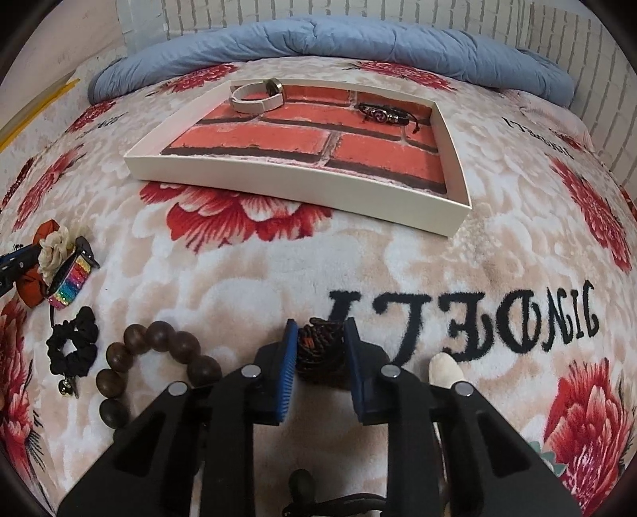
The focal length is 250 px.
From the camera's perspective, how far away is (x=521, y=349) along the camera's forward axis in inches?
4.56

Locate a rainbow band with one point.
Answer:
[72, 284]

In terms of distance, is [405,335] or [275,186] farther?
[275,186]

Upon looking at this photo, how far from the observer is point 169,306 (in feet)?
0.452

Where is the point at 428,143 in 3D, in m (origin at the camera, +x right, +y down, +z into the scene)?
(0.131, -0.142, 0.250)

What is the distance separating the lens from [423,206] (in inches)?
6.15

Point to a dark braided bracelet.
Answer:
[323,350]

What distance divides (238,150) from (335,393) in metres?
0.238

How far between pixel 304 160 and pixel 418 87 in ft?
1.158

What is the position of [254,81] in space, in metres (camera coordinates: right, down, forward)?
(-0.104, -0.288, 0.307)

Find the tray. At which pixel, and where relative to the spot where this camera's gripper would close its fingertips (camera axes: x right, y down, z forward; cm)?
[299, 187], offset (-1.6, -9.1, 4.5)

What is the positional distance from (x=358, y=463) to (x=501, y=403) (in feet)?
0.304

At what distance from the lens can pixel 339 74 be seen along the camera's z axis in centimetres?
39.7

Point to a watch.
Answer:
(254, 97)

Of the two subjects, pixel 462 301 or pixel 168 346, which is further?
pixel 462 301

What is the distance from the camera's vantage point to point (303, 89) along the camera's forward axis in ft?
1.009

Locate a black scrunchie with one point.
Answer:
[73,350]

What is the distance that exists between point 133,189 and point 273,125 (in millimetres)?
182

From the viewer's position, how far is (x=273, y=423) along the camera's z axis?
0.205ft

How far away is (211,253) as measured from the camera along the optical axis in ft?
0.532

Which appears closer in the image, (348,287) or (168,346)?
(168,346)

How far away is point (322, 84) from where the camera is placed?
297 mm
